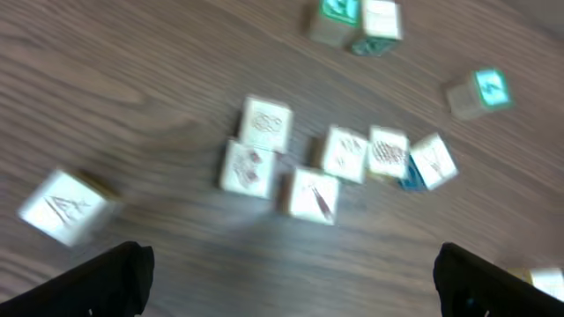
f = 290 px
Question: left or right for the X-marked cube near (341,158)
Answer: Right

Question: Quick one: depth of the X-marked cube near (341,158)? Round it. Don't use digits.
Answer: Twenty centimetres

Question: How far should the end effector advance along its axis to be level with the cream cube near (245,180)? Round it. Don't use digits.
Answer: Eight centimetres

Question: sideways move needed to align with the cream cube near (245,180)? Round it. Don't use digits.
Answer: Left: two centimetres

